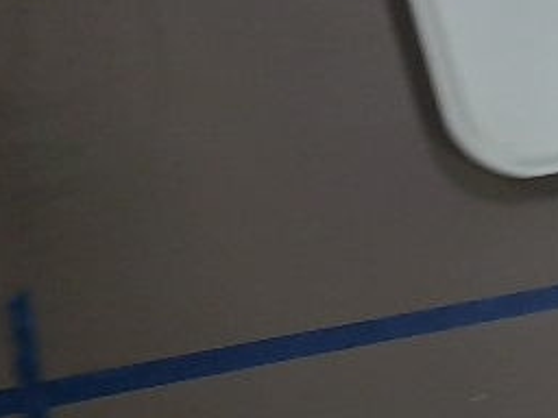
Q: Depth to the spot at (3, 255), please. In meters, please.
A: Approx. 0.389 m.
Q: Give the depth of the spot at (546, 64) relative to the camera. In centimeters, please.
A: Approx. 44.5 cm.
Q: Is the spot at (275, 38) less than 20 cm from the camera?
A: No.
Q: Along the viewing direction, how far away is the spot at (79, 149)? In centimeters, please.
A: Approx. 40.3 cm.
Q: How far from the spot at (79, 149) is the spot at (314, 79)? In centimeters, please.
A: Approx. 10.1 cm.
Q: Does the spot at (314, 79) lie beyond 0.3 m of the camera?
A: Yes.
